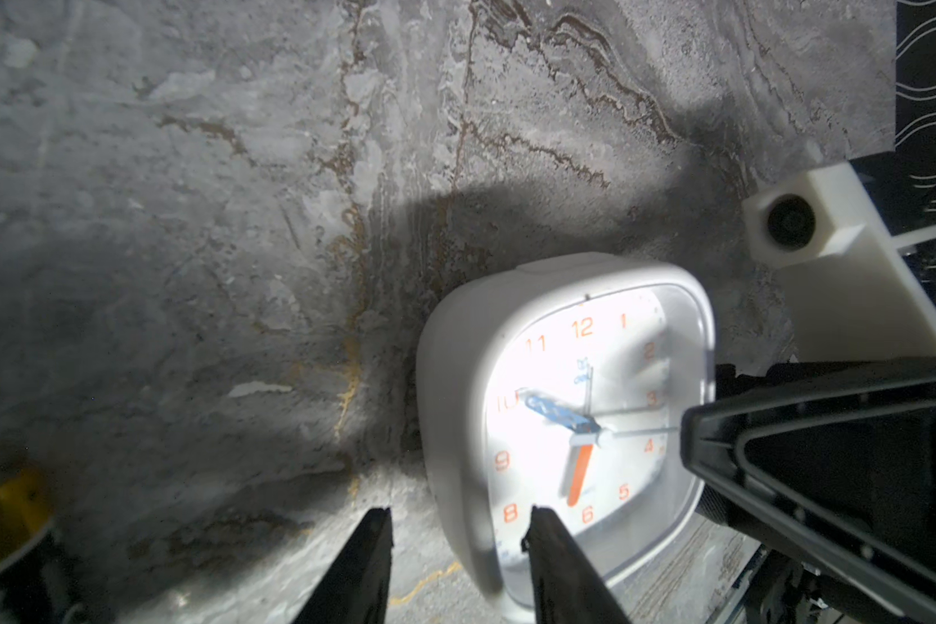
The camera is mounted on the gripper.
Operator: Which ways, and how much each, should the gripper shift so its fingertips land on the alarm, in mm?
Robot: right 38, up 17 and forward 55
Operator: The battery: nearer than 40 millimetres to the end effector's fingertips?
Robot: Nope
